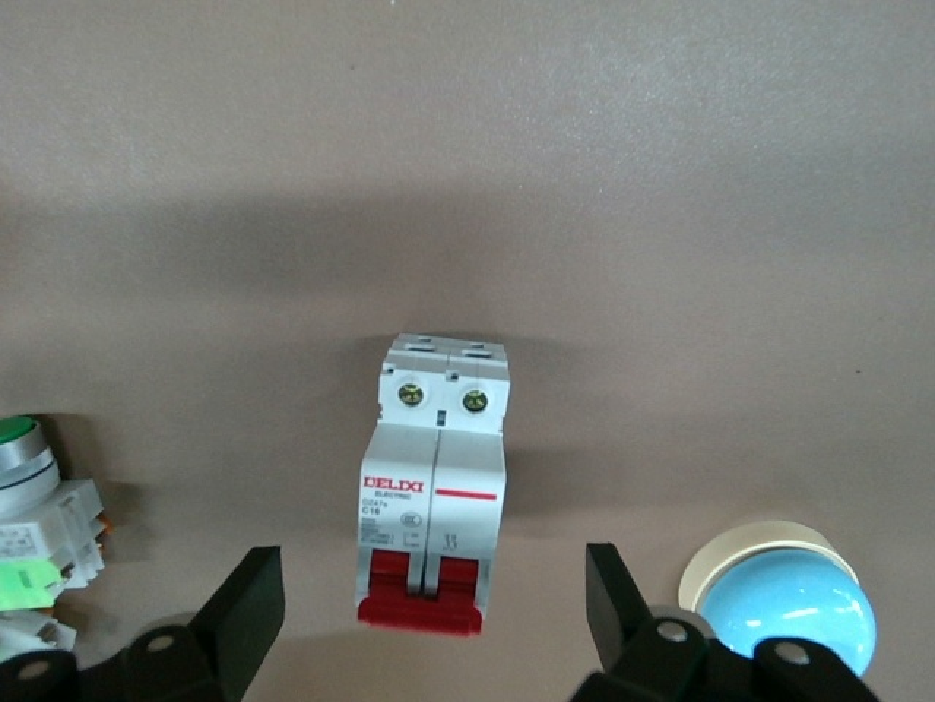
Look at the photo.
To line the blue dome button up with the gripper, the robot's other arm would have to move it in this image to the left.
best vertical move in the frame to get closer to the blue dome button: down
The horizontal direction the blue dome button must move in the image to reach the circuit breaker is left.
